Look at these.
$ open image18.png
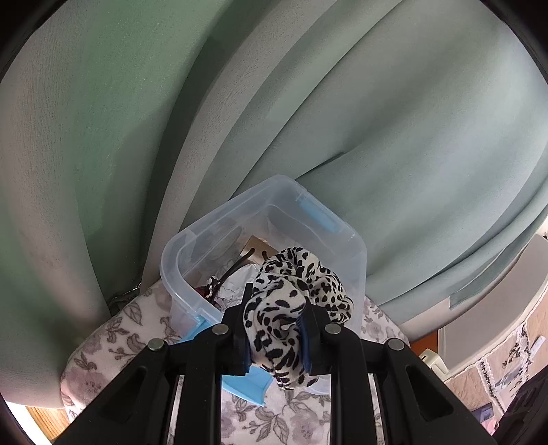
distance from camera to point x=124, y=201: 26.8 cm
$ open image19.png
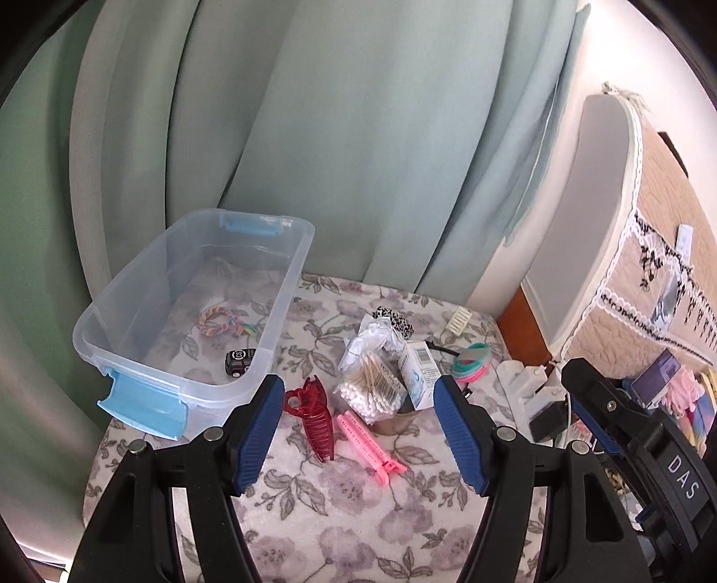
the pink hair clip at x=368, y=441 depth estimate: 30.2 cm
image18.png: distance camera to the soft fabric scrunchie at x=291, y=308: 8.8 cm
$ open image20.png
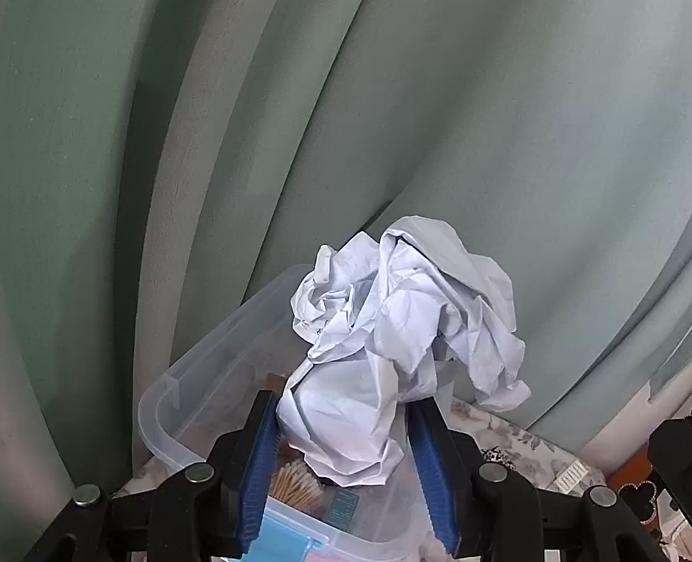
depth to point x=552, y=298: 43.3 cm
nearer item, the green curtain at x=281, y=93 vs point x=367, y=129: the green curtain at x=281, y=93
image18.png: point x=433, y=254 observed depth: 39.2 cm
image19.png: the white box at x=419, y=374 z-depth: 30.1 cm
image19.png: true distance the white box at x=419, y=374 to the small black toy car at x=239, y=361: 23.5 cm
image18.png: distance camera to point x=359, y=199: 40.6 cm
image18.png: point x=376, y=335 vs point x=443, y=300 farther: point x=443, y=300
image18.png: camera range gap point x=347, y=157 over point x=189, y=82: 18.6 cm
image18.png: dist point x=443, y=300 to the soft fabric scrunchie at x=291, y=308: 67.6 cm
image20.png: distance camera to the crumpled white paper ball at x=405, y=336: 9.8 cm
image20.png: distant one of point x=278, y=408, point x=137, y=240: point x=137, y=240
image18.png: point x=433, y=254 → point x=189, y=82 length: 56.5 cm
